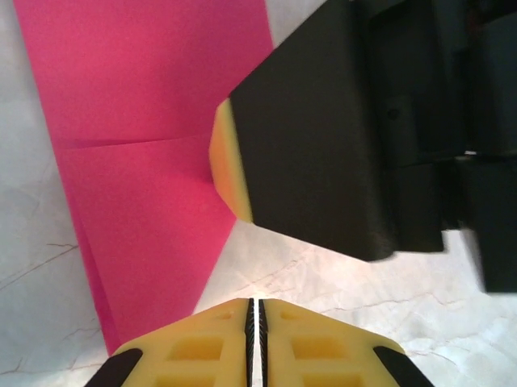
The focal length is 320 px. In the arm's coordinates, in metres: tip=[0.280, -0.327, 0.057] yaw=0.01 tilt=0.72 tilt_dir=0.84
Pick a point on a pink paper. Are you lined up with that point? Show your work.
Pink paper: pixel (130, 72)
Where the gripper would land, going straight down: (207, 288)
Offset right in the picture ≈ -0.030 m
Offset up in the picture ≈ 0.080 m
Picture right, in the arm's axes = (cos(yaw), sin(yaw)) = (cos(0.01), sin(0.01)) = (1.000, 0.010)
Picture up, in the arm's axes = (-sin(yaw), cos(yaw)) = (-0.010, 1.000)
Move = offset right * picture right + offset up * picture up = -0.030 * (1.000, 0.010) + 0.080 * (-0.010, 1.000) = (-0.031, 0.080) m
Goal = tip + move = (0.280, -0.327) + (-0.031, 0.080) = (0.249, -0.247) m
Distance to move = sqrt((-0.031)^2 + 0.080^2) = 0.086 m
Lined up (within 0.02 m)? 0.086 >= 0.02, so no
